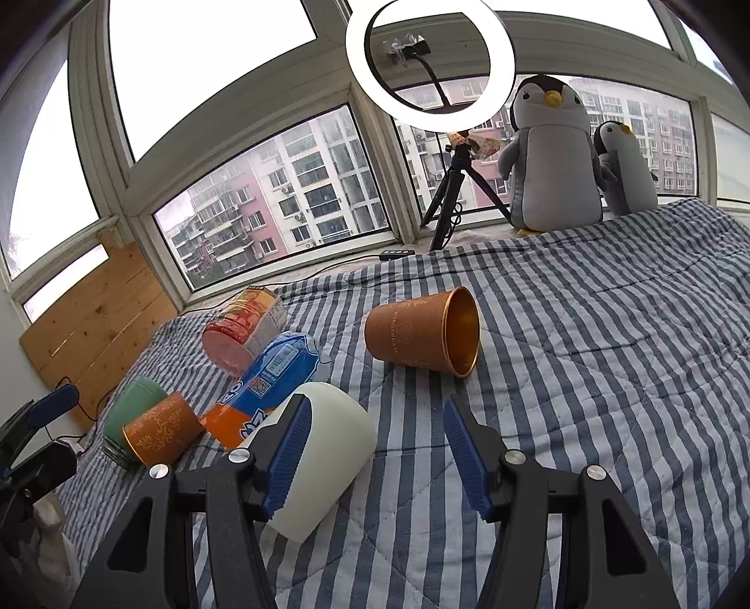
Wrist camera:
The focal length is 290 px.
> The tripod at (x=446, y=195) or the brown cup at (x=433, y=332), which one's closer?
The brown cup.
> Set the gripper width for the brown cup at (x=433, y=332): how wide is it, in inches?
~2.3 in.
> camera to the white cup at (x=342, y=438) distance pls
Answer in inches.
~6.6 in.
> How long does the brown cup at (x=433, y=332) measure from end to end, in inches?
~3.9 in.
